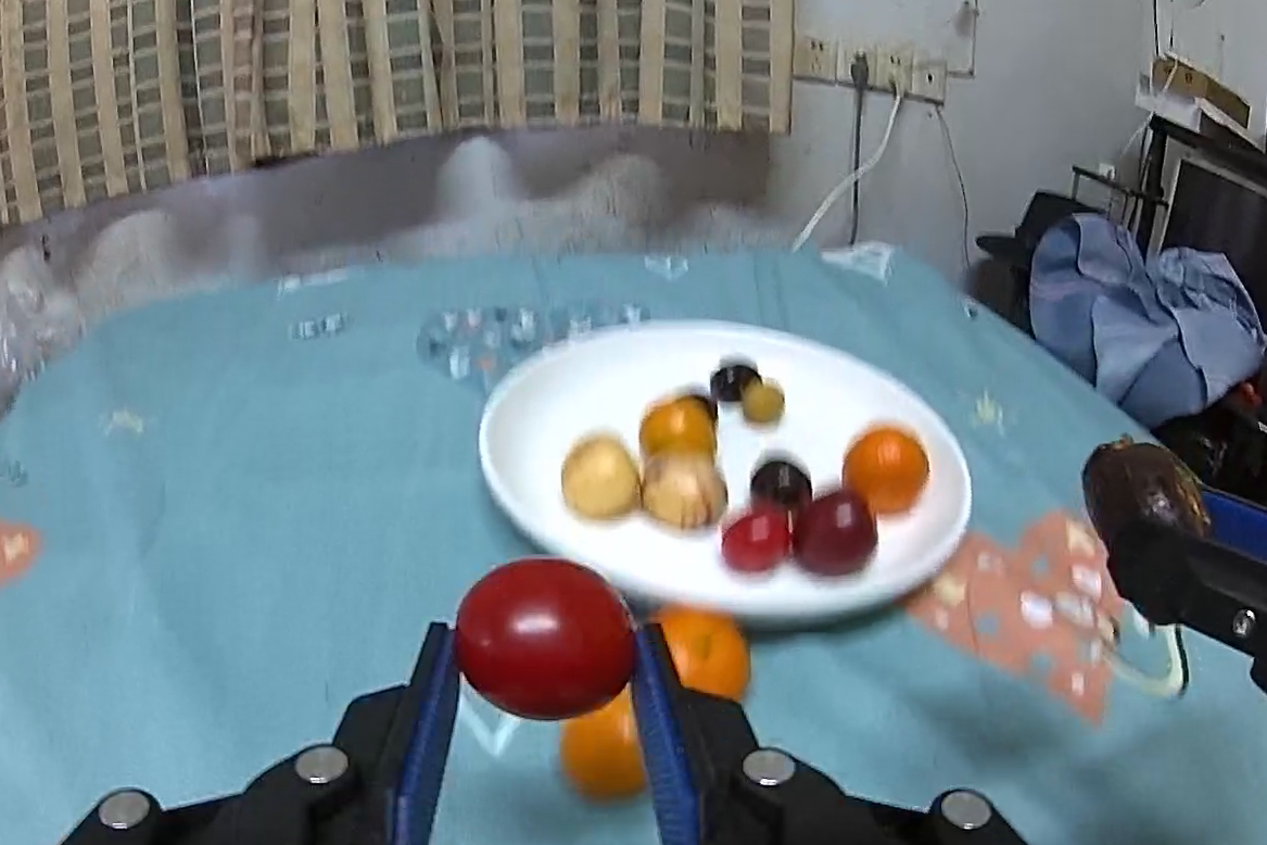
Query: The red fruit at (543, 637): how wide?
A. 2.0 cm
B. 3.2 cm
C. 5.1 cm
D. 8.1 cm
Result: B. 3.2 cm
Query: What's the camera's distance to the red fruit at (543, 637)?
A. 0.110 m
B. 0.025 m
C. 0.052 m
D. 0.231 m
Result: A. 0.110 m
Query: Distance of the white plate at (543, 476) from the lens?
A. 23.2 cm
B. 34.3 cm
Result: B. 34.3 cm
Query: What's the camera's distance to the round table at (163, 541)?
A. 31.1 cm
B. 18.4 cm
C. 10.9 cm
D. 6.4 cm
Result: A. 31.1 cm
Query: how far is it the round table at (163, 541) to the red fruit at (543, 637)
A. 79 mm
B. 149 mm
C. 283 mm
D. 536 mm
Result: C. 283 mm
